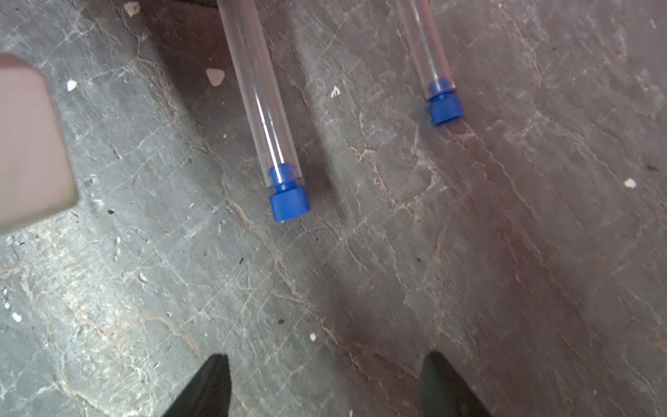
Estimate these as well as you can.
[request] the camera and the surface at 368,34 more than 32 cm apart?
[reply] no
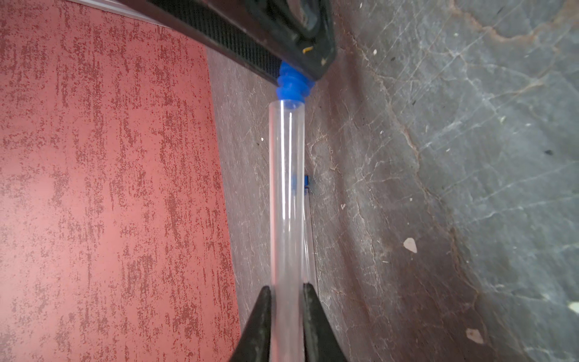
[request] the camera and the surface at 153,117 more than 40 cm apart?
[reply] yes
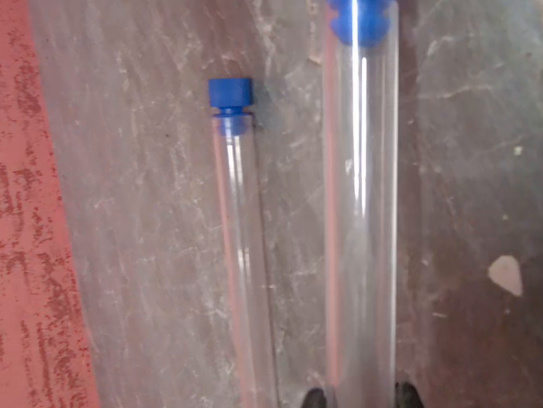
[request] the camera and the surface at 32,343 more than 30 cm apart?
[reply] yes
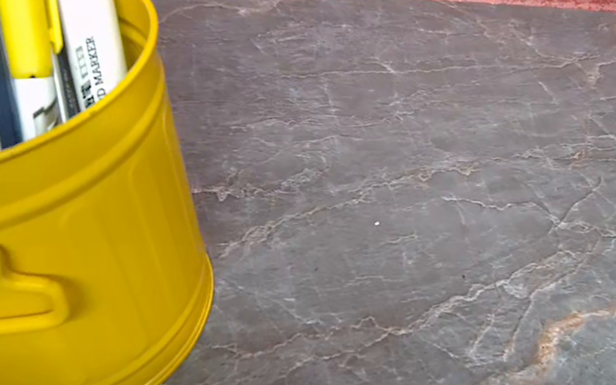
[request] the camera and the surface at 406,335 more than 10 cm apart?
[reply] yes
